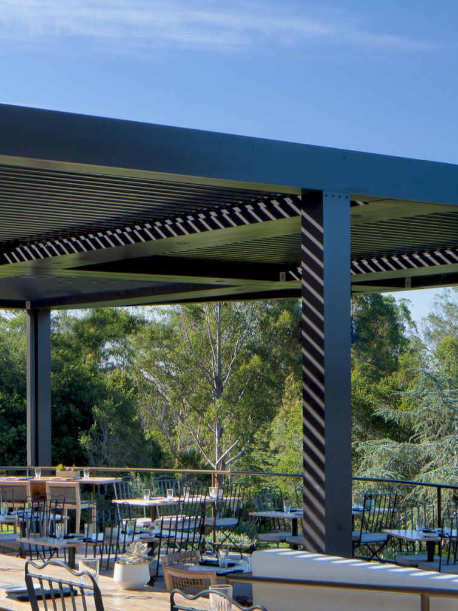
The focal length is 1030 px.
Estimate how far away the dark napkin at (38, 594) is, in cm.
446.5
